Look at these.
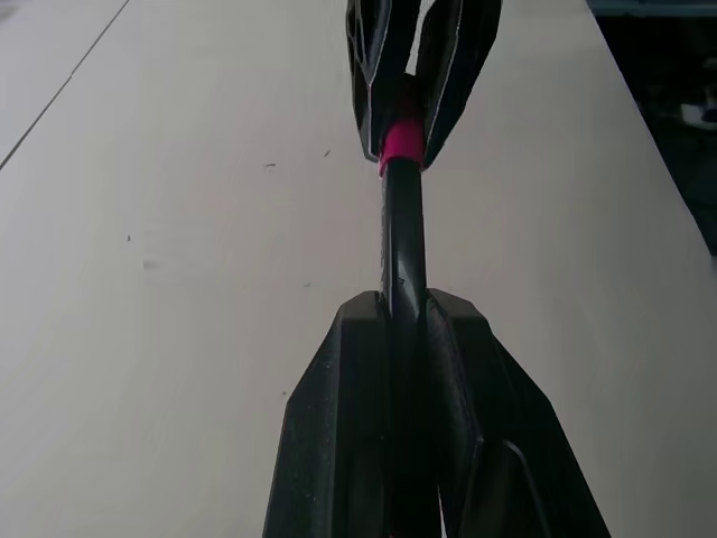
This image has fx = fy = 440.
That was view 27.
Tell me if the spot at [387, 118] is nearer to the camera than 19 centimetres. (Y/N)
Y.
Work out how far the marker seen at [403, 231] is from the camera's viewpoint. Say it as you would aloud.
Ten centimetres.
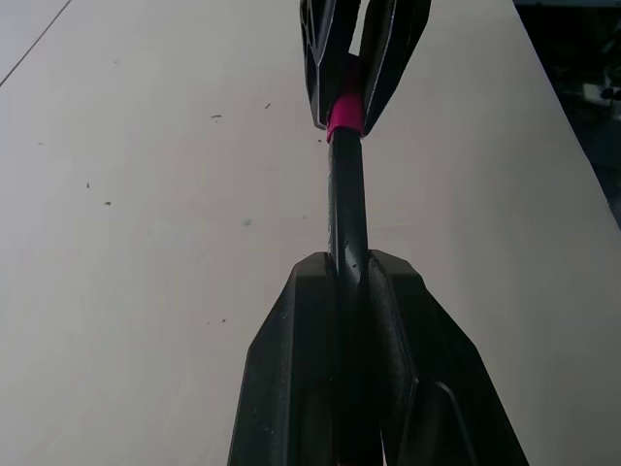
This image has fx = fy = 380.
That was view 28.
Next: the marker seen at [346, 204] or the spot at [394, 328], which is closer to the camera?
The spot at [394, 328].
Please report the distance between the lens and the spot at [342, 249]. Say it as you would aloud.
Nine centimetres.
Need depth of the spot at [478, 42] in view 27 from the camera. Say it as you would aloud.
Eleven centimetres.
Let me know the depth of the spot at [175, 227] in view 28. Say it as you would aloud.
Nineteen centimetres.
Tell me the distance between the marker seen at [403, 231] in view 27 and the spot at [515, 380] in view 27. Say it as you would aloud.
Four centimetres.
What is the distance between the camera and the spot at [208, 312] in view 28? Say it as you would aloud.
Seventeen centimetres.
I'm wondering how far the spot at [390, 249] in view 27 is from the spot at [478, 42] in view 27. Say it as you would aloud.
Six centimetres.
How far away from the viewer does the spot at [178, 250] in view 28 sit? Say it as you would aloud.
Nineteen centimetres.
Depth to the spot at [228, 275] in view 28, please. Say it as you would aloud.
Eighteen centimetres.
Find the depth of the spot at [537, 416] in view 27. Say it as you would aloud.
Six centimetres.
